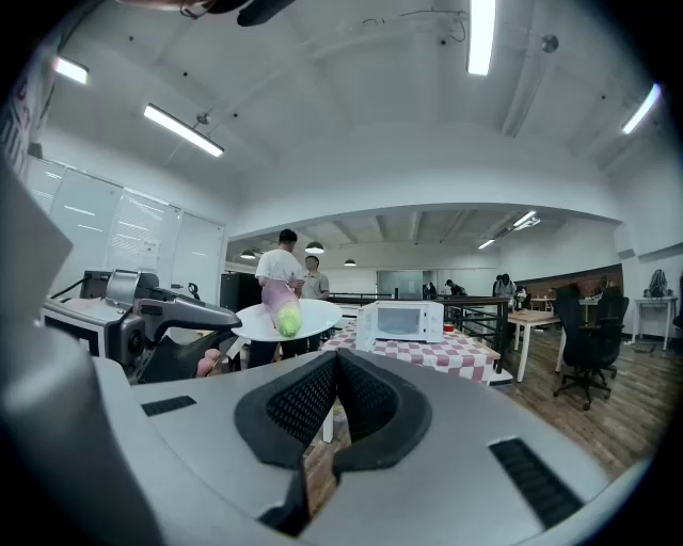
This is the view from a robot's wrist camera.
Operator: Would you say the spot at <308, 190> or the spot at <397, 263> is farther from the camera?
Robot: the spot at <397, 263>
Operator: The spot at <423, 327> — depth?
Robot: 3.0 ft
Operator: Report the depth value at the spot at <314, 180>.
Robot: 7.8 ft
Operator: Which one's further back, the spot at <344, 282> or the spot at <375, 145>?
Robot: the spot at <344, 282>
Operator: Need depth of the spot at <371, 259> from the camera.
Robot: 19.8 ft
Operator: Estimate the real-world distance between the spot at <375, 145> and the spot at <314, 180>.
Robot: 3.6 ft
